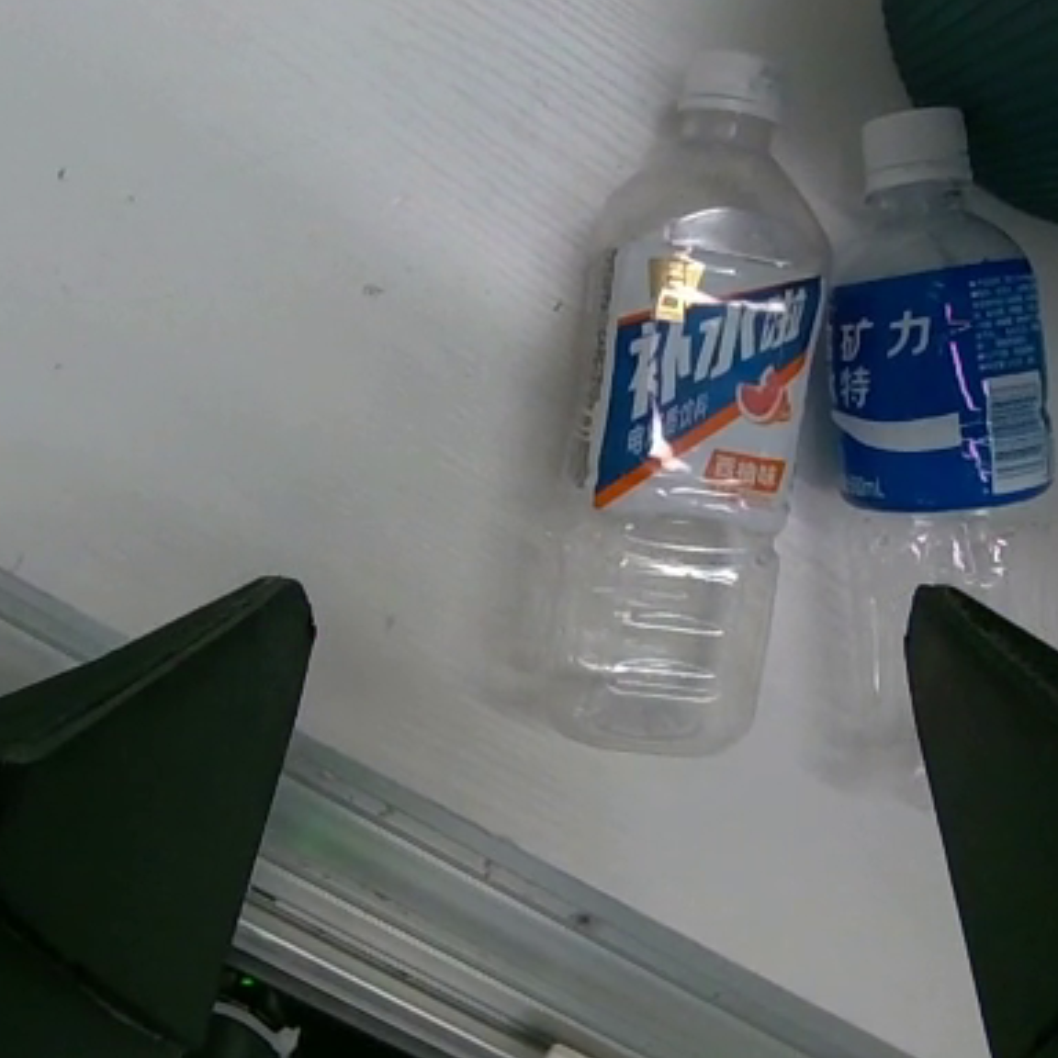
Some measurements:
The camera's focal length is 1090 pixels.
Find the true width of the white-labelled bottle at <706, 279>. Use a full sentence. The white-labelled bottle at <706, 279> measures 5.9 cm across.
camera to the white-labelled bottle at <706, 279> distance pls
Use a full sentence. The camera is separated from the white-labelled bottle at <706, 279> by 28.4 cm.
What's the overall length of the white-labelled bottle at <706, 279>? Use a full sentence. A ruler laid along the white-labelled bottle at <706, 279> would read about 19.4 cm.
